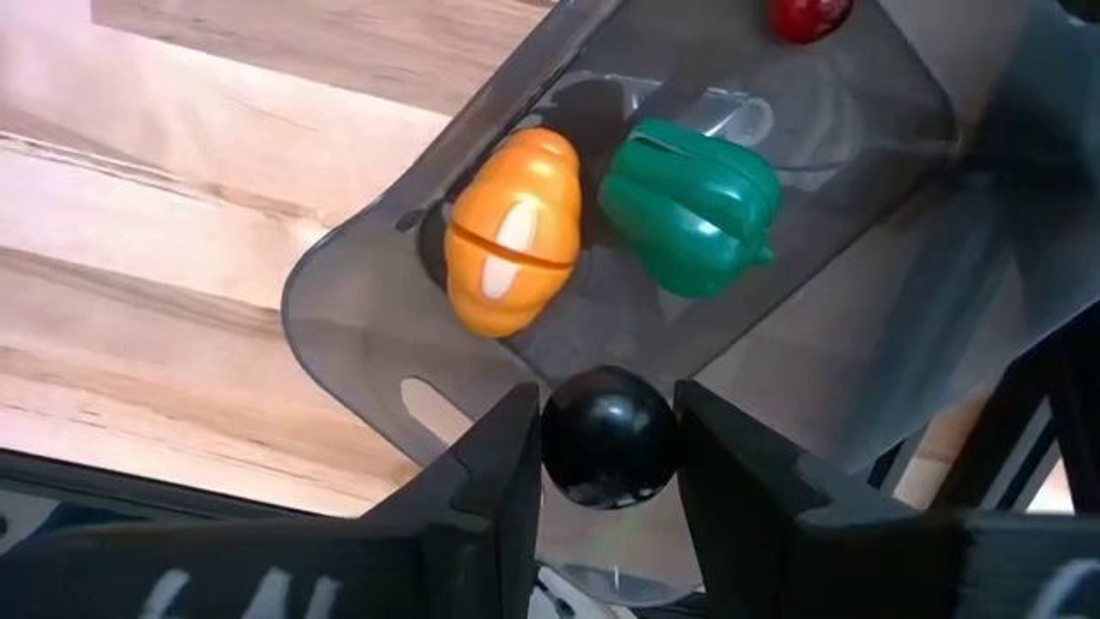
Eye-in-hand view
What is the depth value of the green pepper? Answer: Around 16.0 centimetres
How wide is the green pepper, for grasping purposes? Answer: Around 5.2 centimetres
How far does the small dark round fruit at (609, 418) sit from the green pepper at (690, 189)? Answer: Around 9.2 centimetres
